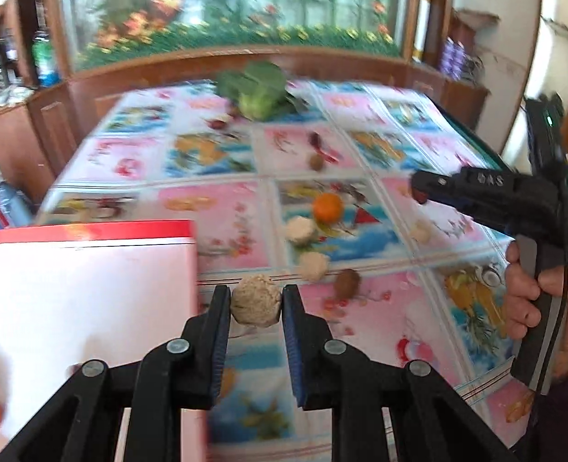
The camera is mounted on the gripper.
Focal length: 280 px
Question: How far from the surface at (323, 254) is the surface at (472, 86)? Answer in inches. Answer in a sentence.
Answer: The Euclidean distance from the surface at (472, 86) to the surface at (323, 254) measures 63.8 in.

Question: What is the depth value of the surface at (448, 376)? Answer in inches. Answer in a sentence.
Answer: In camera coordinates, the surface at (448, 376) has a depth of 7.2 in.

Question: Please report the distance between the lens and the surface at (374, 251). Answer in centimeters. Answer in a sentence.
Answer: From where the picture was taken, the surface at (374, 251) is about 27.4 cm away.

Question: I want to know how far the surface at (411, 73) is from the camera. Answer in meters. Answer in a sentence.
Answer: The surface at (411, 73) appears at a camera distance of 1.239 m.

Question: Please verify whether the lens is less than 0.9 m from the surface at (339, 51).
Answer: nope

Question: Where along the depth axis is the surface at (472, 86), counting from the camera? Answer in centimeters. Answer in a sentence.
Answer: Along the camera's viewing axis, the surface at (472, 86) is 116.5 cm out.

